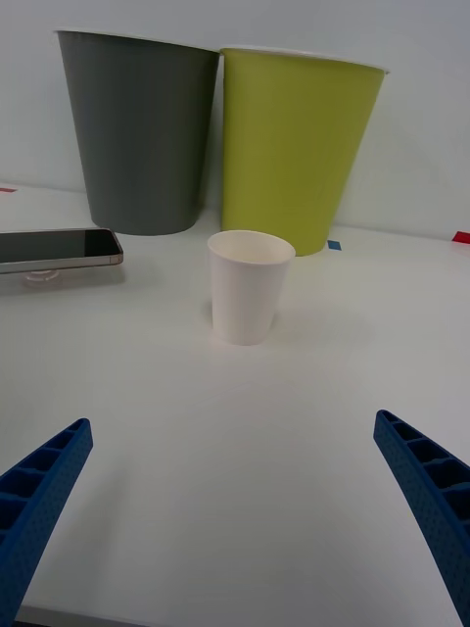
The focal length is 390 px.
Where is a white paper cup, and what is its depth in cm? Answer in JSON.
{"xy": [250, 286], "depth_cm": 29.5}
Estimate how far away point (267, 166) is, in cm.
45.8
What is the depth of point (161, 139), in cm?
46.6
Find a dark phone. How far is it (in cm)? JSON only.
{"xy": [59, 247], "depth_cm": 38.0}
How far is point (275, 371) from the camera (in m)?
0.312
